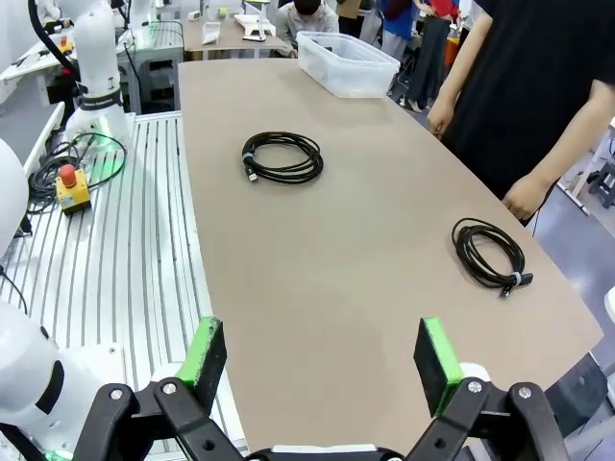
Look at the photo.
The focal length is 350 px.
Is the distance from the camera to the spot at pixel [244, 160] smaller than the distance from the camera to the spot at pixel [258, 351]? Nope
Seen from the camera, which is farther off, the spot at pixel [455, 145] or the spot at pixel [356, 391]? The spot at pixel [455, 145]
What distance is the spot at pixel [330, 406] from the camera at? 0.333 metres
